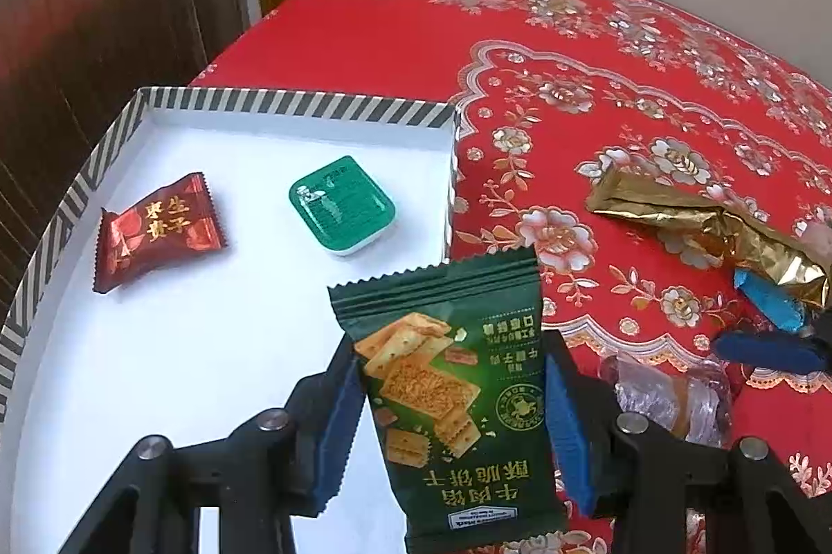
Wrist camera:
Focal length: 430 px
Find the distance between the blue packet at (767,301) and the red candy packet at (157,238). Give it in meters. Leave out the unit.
0.365
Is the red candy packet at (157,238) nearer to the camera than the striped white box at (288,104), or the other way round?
red candy packet
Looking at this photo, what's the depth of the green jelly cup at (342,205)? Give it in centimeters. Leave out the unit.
21.0
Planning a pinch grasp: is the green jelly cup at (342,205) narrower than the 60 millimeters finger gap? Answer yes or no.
yes
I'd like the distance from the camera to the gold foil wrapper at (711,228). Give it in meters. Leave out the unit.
0.222
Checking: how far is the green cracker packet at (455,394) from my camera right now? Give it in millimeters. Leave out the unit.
103
